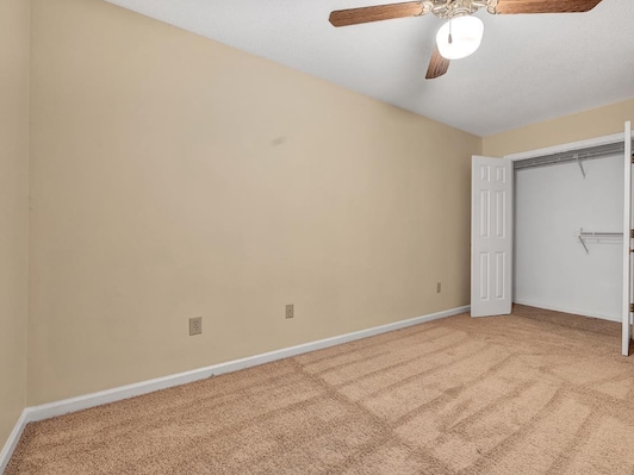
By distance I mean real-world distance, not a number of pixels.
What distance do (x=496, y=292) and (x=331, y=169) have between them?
273 cm

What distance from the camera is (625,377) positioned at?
2.09m

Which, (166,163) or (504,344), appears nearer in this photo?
(166,163)

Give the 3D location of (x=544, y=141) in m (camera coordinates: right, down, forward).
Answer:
(2.80, -1.19, 3.56)

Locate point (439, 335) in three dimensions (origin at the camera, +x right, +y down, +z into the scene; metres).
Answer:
(1.27, 1.00, 3.10)

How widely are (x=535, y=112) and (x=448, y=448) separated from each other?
3578 millimetres

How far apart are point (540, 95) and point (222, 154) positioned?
307cm

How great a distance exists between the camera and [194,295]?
2265 millimetres

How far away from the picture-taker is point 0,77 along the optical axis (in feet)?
4.91

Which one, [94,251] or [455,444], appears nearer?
[455,444]

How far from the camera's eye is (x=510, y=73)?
8.12ft

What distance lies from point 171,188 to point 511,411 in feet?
8.34

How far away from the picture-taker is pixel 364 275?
3.11 meters

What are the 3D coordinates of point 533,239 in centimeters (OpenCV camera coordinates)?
(310, 3, 417)

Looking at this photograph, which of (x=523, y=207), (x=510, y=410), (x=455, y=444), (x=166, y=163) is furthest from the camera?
(x=523, y=207)

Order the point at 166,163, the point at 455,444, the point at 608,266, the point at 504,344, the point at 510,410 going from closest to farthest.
the point at 455,444 < the point at 510,410 < the point at 166,163 < the point at 504,344 < the point at 608,266

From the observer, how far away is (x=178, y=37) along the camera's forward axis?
2.19 m

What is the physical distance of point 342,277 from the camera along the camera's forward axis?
2963mm

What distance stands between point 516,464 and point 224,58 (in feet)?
9.84

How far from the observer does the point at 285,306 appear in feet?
8.69

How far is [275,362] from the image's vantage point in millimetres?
2553

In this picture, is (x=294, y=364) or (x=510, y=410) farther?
(x=294, y=364)

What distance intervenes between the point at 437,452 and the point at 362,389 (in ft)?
2.23
